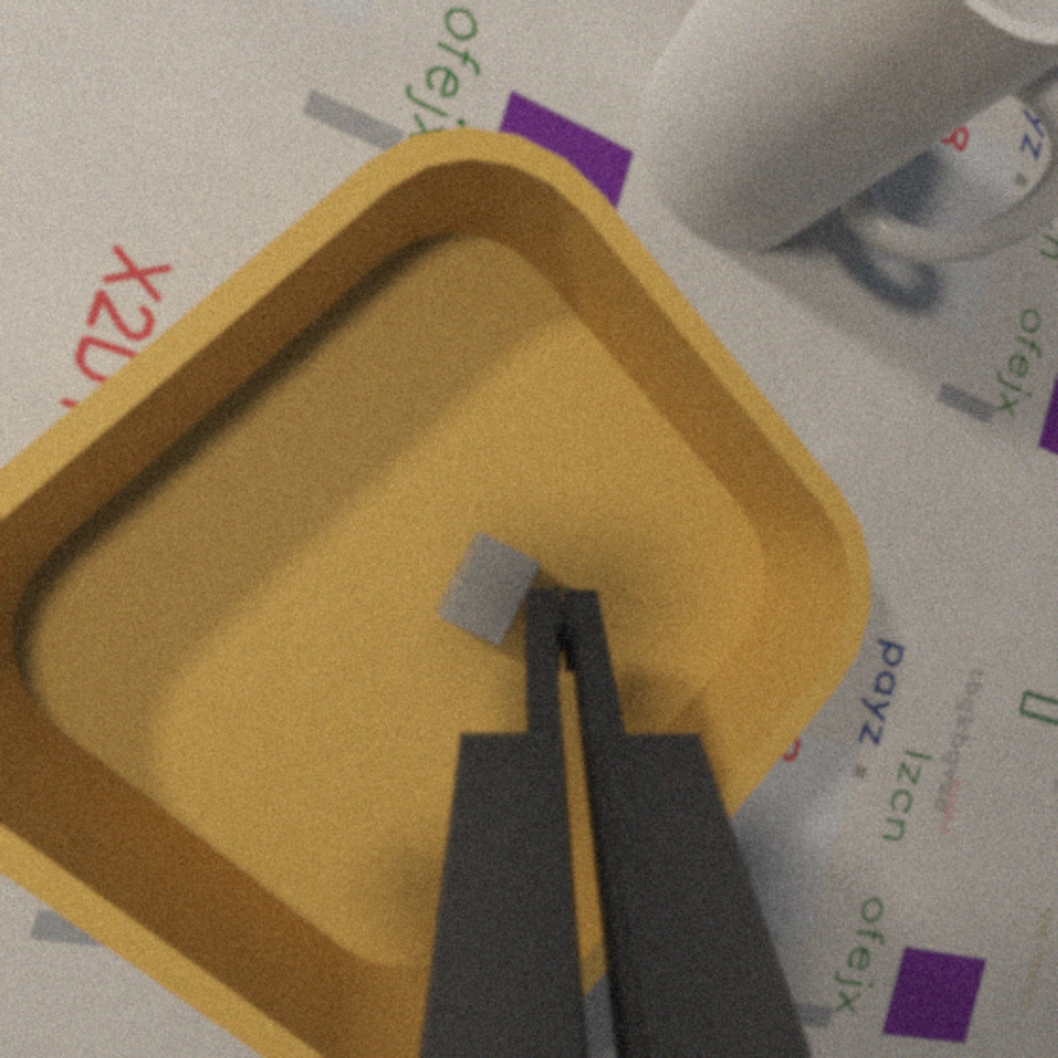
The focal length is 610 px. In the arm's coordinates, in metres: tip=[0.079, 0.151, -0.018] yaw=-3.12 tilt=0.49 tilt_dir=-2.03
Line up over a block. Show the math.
Block: at (488, 588)
Going straight down, the gripper lands at: (521, 589)
Offset right in the image ≈ -0.014 m
Offset up in the image ≈ 0.002 m
Image right, in the arm's axes = (cos(yaw), sin(yaw)) = (cos(-3.12), sin(-3.12)) = (-1.000, -0.022)
Image up, in the arm's axes = (-sin(yaw), cos(yaw)) = (0.022, -1.000)
Move = offset right * image right + offset up * image up = -0.014 * (-1.000, -0.022) + 0.002 * (0.022, -1.000) = (0.014, -0.002) m
Goal = tip + move = (0.079, 0.151) + (0.014, -0.002) = (0.093, 0.149) m
Distance to move = sqrt(0.014^2 + (-0.002)^2) = 0.014 m
Lined up to begin with (within 0.02 m)? 0.014 < 0.02, so yes
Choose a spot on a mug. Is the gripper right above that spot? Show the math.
Mug: at (839, 114)
Going straight down, the gripper lands at: (521, 589)
Offset right in the image ≈ 0.060 m
Offset up in the image ≈ 0.118 m
Image right, in the arm's axes = (cos(yaw), sin(yaw)) = (cos(-3.12), sin(-3.12)) = (-1.000, -0.022)
Image up, in the arm's axes = (-sin(yaw), cos(yaw)) = (0.022, -1.000)
Move = offset right * image right + offset up * image up = 0.060 * (-1.000, -0.022) + 0.118 * (0.022, -1.000) = (-0.057, -0.119) m
Goal = tip + move = (0.079, 0.151) + (-0.057, -0.119) = (0.022, 0.032) m
Distance to move = sqrt((-0.057)^2 + (-0.119)^2) = 0.132 m
Lined up (within 0.02 m)? 0.132 >= 0.02, so no
